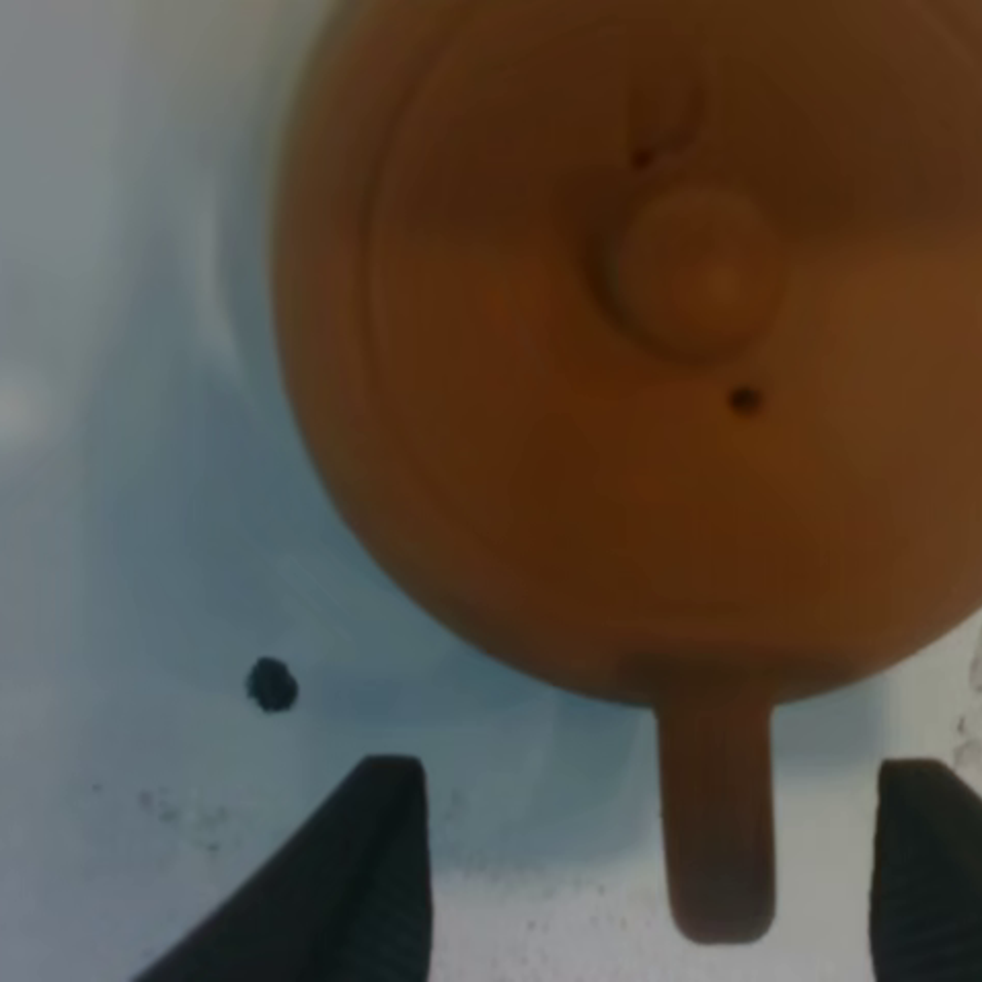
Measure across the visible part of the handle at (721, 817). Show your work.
Physical size ~ 1.1 cm
Endpoints: (663, 819), (774, 816)
Apparent size = sqrt((774 - 663)**2 + (819 - 816)**2) = 111 px
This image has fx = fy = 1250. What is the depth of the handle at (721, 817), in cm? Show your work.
Depth = focal length * physical size / apparent size = 1250 * 1.1 / 111 = 12.4 cm
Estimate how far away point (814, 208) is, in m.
0.105
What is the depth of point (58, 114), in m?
0.172
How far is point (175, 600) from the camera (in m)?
0.182
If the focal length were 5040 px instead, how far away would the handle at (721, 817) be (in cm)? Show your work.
Depth = focal length * physical size / apparent size = 5040 * 1.1 / 111 = 49.9 cm
